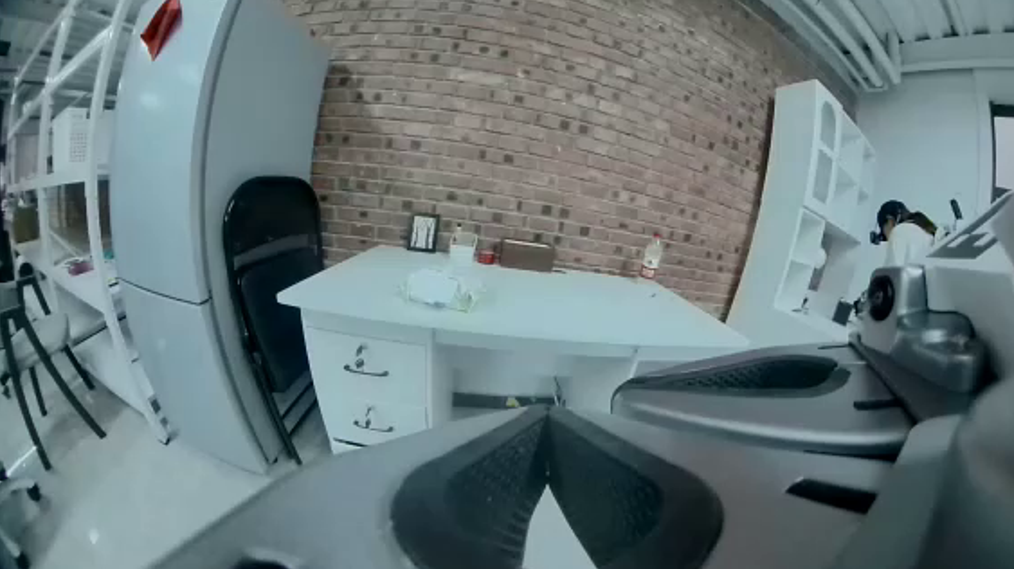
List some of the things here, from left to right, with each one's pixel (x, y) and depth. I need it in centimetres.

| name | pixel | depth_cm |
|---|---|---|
| black picture frame | [424, 242] | 98.5 |
| brown box | [514, 254] | 96.7 |
| white bottle | [651, 260] | 102.1 |

